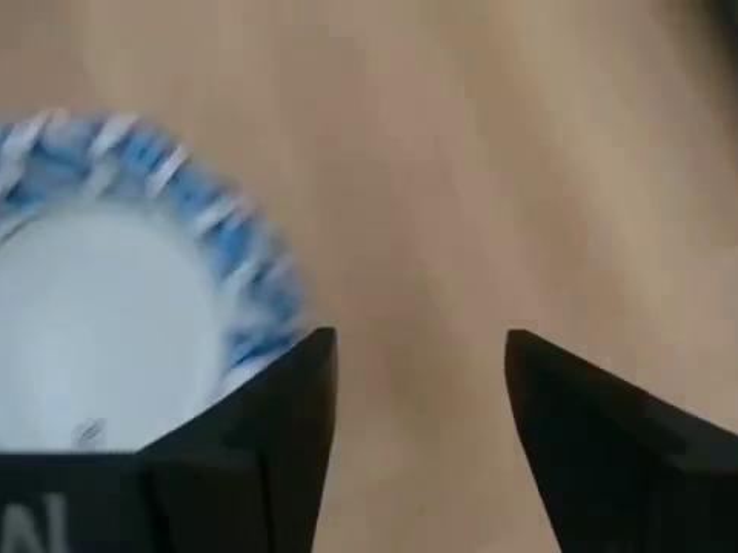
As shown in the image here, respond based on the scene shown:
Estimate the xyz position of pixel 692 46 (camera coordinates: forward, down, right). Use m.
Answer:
(0.280, -0.130, 0.183)

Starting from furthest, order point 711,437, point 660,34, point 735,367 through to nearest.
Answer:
point 660,34 → point 735,367 → point 711,437

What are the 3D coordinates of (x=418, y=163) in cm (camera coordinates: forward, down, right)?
(27.7, -6.3, 2.8)

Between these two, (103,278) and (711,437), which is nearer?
(711,437)

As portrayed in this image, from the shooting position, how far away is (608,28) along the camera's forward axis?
283 mm

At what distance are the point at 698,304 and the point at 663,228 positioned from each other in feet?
0.15

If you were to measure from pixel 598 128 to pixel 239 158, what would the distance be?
0.663ft

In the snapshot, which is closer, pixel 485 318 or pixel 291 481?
pixel 291 481

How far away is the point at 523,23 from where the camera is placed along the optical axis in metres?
0.28

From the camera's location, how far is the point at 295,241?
273 mm

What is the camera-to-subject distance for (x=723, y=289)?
10.37 inches

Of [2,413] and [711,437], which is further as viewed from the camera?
[2,413]

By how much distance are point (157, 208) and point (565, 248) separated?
0.20 m

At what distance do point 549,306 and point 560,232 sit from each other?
0.04 meters

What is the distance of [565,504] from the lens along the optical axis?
83 millimetres

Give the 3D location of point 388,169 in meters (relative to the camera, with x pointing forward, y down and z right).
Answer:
(0.277, -0.059, 0.010)

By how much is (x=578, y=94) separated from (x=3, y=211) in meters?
0.29

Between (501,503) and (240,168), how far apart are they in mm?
228

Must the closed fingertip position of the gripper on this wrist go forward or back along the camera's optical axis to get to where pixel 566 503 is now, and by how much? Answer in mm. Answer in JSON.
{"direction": "back", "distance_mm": 26}

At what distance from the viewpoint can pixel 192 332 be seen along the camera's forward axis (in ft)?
0.71

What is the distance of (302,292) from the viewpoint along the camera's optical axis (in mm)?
268

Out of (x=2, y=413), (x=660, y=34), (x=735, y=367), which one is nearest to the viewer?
(x=2, y=413)

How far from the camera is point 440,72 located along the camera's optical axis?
28.3cm

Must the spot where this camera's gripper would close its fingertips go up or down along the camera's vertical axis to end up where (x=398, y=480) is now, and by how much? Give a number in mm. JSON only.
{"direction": "down", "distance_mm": 87}

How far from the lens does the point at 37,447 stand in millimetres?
218

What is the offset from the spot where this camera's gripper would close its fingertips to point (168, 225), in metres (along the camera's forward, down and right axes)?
(0.107, -0.041, -0.098)

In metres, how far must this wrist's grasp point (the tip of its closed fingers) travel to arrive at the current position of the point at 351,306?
0.16
